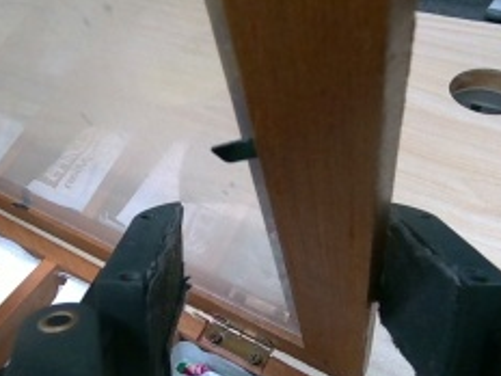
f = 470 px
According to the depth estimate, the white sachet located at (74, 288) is 19.0 cm from the camera.
